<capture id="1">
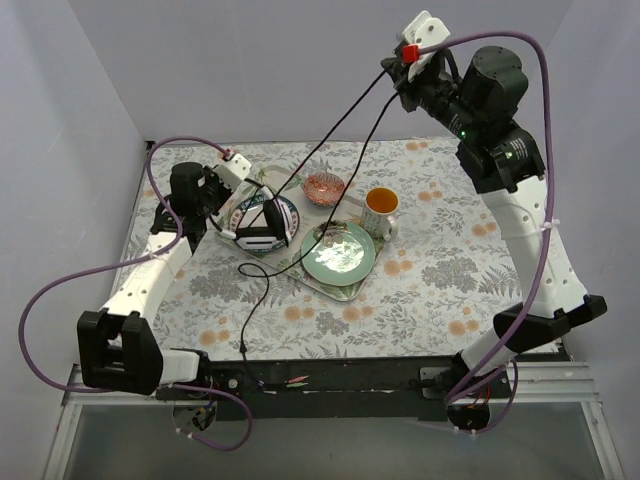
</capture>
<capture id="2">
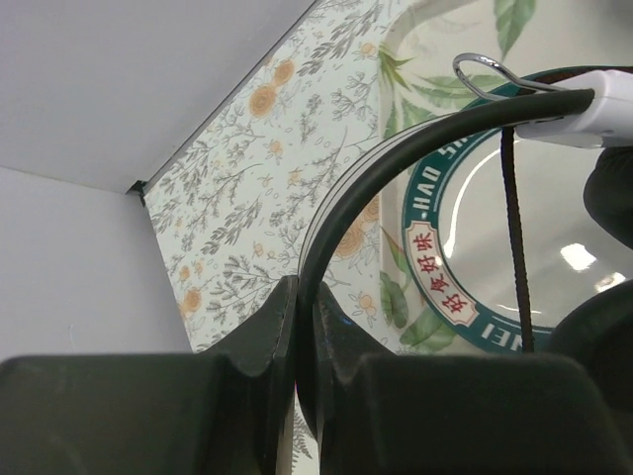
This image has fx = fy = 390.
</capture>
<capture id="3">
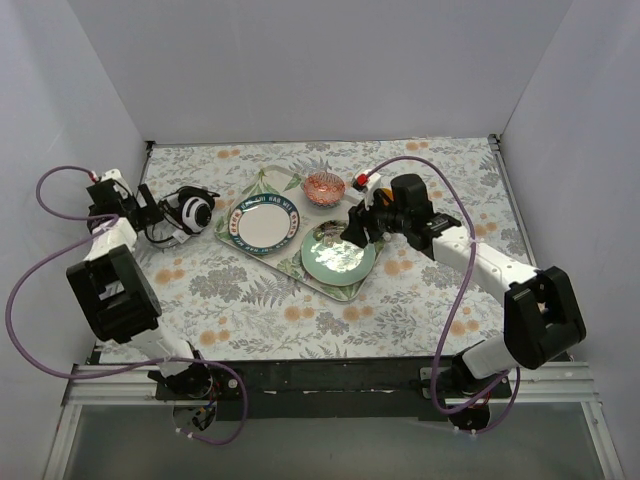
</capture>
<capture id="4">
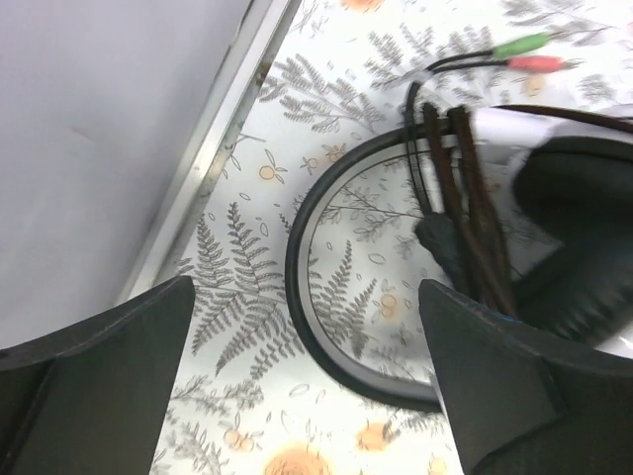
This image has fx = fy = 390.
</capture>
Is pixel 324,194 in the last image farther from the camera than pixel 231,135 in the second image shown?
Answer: no
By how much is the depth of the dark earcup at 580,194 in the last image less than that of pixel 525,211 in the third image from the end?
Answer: 3.9 inches
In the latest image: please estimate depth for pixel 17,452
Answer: 2.6 inches
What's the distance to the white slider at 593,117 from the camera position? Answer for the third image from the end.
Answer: 4.4 inches
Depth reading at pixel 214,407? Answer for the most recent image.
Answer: 9.1 inches
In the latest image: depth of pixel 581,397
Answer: 2.4 inches
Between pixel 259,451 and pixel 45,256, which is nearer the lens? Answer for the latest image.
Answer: pixel 45,256
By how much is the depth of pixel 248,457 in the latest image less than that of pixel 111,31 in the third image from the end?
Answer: 6.4 inches
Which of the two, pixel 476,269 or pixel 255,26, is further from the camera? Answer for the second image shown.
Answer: pixel 255,26
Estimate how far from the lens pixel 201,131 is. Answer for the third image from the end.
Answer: 20.3 inches
